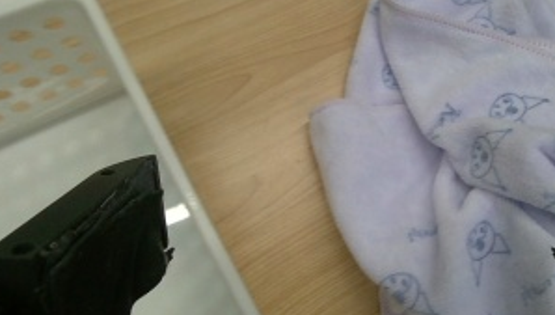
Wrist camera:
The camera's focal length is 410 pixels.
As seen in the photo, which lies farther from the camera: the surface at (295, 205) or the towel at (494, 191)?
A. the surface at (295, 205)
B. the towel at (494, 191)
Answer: A
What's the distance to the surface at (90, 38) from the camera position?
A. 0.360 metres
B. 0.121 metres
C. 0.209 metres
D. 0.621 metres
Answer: C
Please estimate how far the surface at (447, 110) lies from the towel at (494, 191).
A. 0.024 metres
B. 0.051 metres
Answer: B
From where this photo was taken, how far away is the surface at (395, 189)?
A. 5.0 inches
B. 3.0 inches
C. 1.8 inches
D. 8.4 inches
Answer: D
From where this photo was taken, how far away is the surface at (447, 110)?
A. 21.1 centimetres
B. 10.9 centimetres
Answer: A
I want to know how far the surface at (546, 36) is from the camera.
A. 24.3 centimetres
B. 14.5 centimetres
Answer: A
